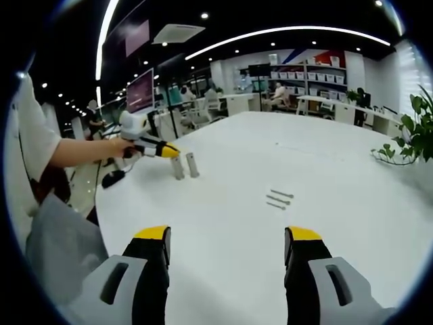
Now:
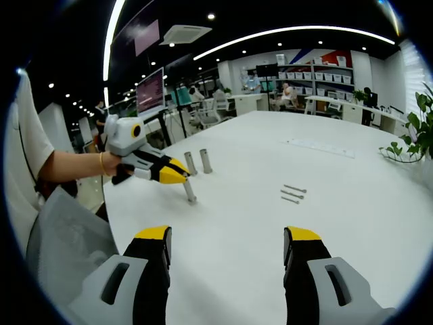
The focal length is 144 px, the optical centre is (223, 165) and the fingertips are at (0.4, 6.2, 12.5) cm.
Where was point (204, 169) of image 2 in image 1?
[191, 173]
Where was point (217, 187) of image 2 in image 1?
[205, 191]
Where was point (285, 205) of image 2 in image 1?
[271, 210]
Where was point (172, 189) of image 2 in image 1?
[162, 192]
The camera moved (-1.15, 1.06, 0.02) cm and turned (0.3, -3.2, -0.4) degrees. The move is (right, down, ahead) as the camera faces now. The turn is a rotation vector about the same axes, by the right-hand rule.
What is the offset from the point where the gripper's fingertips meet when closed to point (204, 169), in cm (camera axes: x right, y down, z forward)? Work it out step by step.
In image 1: (191, 173)
Lens distortion: small
Without the rotation = (191, 173) rotated by (-0.3, 3.2, 0.4) degrees = (199, 173)
Disparity in x = 199 - 204 = -5 px, too small to triangulate
Depth: about 38.3 cm
Right of the camera = (x - centre x) * depth / focal length = (204 - 223) * 38.3 / 144 = -5.1 cm
Down from the camera = (y - centre y) * depth / focal length = (169 - 165) * 38.3 / 144 = 1.1 cm
Offset = (right, down, depth) - fingertips = (-5.1, 1.1, 38.3) - (0.4, 6.2, 12.5) = (-5.5, -5.1, 25.8) cm
Between the fingers? no
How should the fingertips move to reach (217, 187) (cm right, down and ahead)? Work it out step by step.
In image 1: (205, 191)
Lens distortion: small
Without the rotation = (205, 191) rotated by (-0.3, 3.2, 0.4) degrees = (213, 192)
Disparity in y = 192 - 187 = 5 px, too small to triangulate
Depth: about 32.4 cm
Right of the camera: about -1.3 cm
Down from the camera: about 5.1 cm
Offset = (right, down, depth) - fingertips = (-1.3, 5.1, 32.4) - (0.4, 6.2, 12.5) = (-1.7, -1.1, 19.9) cm
Between the fingers? no
